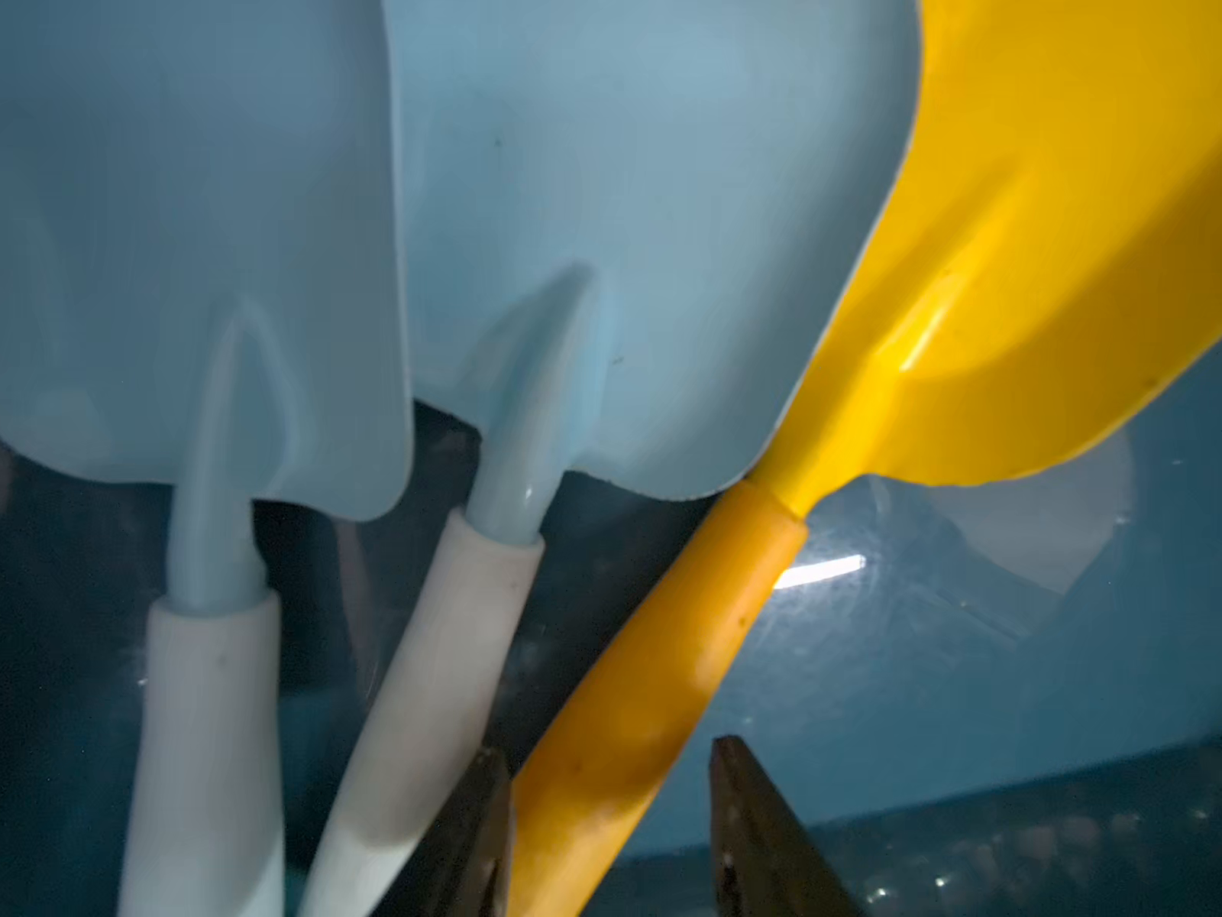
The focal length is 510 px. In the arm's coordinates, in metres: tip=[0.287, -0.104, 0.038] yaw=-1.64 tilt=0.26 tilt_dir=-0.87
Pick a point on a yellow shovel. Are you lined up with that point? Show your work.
Yellow shovel: pixel (1130, 176)
Going straight down, the gripper lands at: (612, 760)
Error right in the image ≈ 0.088 m
Error up in the image ≈ 0.094 m
Image right, in the arm's axes = (cos(yaw), sin(yaw)) = (cos(-1.64), sin(-1.64)) = (-0.069, -0.998)
Image up, in the arm's axes = (-sin(yaw), cos(yaw)) = (0.998, -0.069)
Move = error right × image right + error up × image up = 0.088 × (-0.069, -0.998) + 0.094 × (0.998, -0.069) = (0.088, -0.094) m
New position = tip + move = (0.287, -0.104) + (0.088, -0.094) = (0.375, -0.198) m
Length of the move = √(0.088² + (-0.094)²) = 0.129 m
Lined up (within 0.02 m)? 0.129 ≥ 0.02, so no
